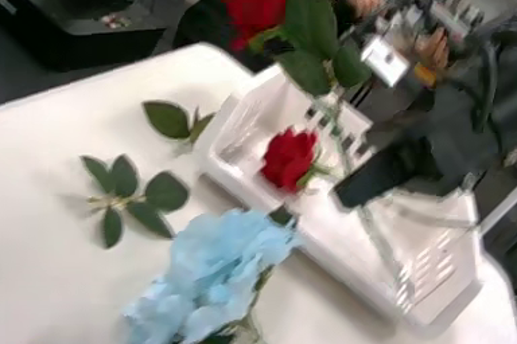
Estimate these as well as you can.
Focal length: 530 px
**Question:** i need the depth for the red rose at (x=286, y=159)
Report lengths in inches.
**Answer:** 27.9 inches

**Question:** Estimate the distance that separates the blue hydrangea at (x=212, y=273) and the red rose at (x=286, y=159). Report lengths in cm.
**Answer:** 34.9 centimetres

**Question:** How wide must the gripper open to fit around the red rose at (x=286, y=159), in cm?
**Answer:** 6.6 centimetres

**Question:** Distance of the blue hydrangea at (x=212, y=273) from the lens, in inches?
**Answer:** 14.4 inches

